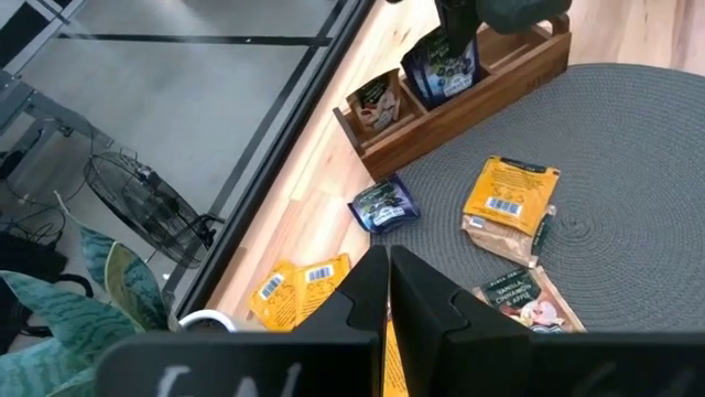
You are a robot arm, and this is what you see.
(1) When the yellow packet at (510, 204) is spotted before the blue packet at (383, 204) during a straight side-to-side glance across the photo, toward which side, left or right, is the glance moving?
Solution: left
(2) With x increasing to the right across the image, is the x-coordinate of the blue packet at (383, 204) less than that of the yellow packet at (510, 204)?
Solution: yes
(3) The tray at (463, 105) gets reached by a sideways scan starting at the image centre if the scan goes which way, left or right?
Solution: right
